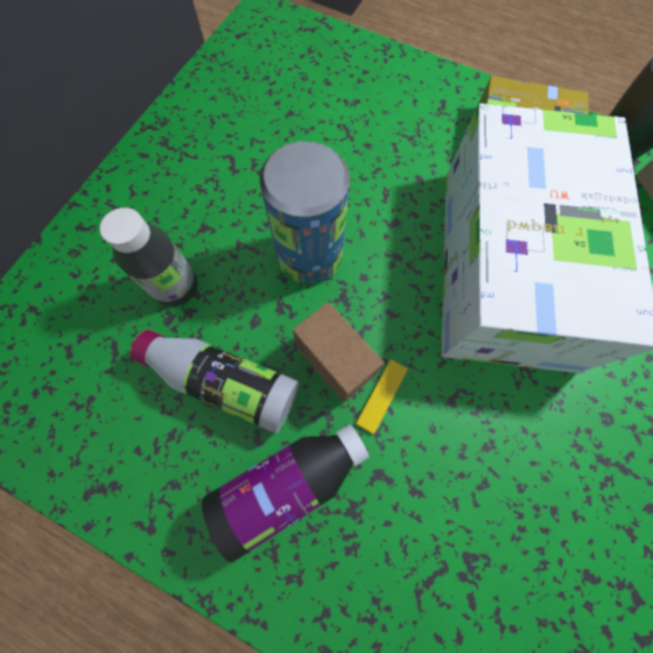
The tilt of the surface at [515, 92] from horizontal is 0°.
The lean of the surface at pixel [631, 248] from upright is 90°.
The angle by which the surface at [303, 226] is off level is 90°.
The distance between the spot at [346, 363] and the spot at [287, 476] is 4 inches.
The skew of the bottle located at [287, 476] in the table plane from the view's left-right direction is 30°.
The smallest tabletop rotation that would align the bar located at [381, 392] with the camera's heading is 28°.
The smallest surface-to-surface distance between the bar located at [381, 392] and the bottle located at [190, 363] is 2 inches.
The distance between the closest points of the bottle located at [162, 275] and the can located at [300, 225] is 3 inches.
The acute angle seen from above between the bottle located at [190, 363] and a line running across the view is 22°.
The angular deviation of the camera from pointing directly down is 18°.
